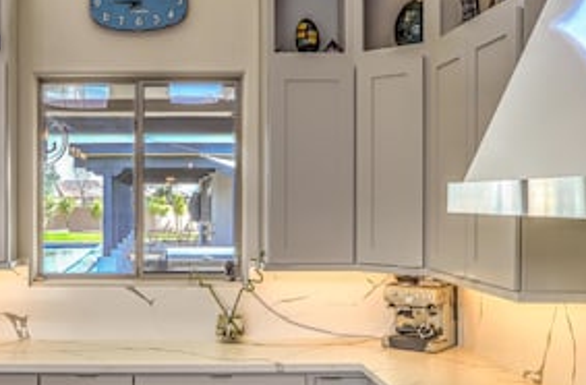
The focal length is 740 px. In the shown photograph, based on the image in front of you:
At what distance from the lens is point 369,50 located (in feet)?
12.8

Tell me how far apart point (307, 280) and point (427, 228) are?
0.84 metres

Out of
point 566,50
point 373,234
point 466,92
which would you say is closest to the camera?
point 566,50

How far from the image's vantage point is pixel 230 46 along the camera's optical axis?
4051mm

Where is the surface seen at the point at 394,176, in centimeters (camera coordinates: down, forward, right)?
(-7, 370, 47)

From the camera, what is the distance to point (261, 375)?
3.50m

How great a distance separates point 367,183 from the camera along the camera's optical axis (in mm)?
3787

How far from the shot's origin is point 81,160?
159 inches

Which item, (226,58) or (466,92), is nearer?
(466,92)

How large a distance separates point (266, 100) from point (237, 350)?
1281 millimetres

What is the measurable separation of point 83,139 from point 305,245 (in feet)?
4.50

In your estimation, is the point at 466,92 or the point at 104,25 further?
the point at 104,25

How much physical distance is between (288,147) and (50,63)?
4.51 feet

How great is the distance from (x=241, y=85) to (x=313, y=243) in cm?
99

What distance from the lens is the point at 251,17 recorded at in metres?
4.06

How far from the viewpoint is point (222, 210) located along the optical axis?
13.7 ft

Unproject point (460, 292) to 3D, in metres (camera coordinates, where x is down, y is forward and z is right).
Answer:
(0.52, 4.03, 0.84)

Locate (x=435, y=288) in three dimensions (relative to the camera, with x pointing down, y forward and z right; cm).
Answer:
(48, 389, 69)

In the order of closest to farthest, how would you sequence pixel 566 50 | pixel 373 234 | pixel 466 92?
pixel 566 50 < pixel 466 92 < pixel 373 234

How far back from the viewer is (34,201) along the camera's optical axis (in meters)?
3.88

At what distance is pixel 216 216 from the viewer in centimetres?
418

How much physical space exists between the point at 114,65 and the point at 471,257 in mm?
2087
